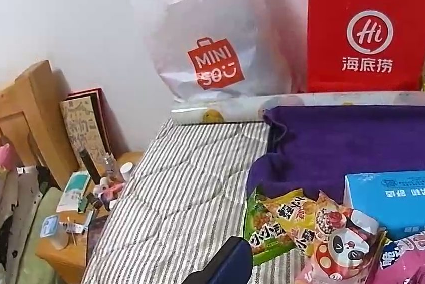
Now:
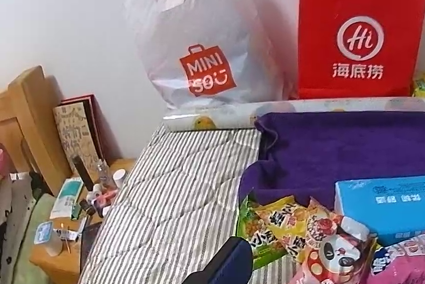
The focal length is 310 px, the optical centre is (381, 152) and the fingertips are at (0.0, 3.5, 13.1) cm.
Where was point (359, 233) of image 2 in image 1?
[369, 226]
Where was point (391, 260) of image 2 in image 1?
[400, 254]
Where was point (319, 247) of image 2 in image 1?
[328, 240]
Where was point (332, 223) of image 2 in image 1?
[341, 216]
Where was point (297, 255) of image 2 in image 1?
[305, 248]
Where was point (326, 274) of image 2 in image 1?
[335, 268]
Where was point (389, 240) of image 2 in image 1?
[399, 234]
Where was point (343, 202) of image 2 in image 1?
[352, 195]
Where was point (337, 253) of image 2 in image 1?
[346, 246]
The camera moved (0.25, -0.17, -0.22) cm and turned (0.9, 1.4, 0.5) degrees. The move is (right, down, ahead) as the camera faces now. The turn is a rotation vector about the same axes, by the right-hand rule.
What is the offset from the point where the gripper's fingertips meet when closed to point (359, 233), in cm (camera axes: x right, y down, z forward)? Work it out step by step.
Same point in image 1: (369, 226)
Lens distortion: small
Corrected for the turn = (369, 226) rotated by (-0.9, -1.4, -0.5) degrees = (362, 231)
Shift in x = 362 - 359 = 3 px, too small to triangulate
Depth ≈ 26.5 cm
Right of the camera ≈ -2.0 cm
Down from the camera ≈ 7.1 cm
From the fingertips = (right, down, depth) - fingertips = (-2.0, 7.1, 26.5) - (0.0, 3.5, 13.1) = (-2.0, 3.6, 13.4) cm
Would closing now pinch that exact spot? no
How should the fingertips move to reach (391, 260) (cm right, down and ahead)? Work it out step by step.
Same point in image 1: (400, 254)
Lens distortion: small
Corrected for the turn = (400, 254) rotated by (-0.9, -1.4, -0.5) degrees = (393, 259)
Shift in x = 393 - 391 = 2 px, too small to triangulate
Depth ≈ 25.6 cm
Right of the camera ≈ 0.8 cm
Down from the camera ≈ 9.3 cm
From the fingertips = (right, down, depth) - fingertips = (0.8, 9.3, 25.6) - (0.0, 3.5, 13.1) = (0.8, 5.8, 12.5) cm
Would closing now pinch that exact spot? no
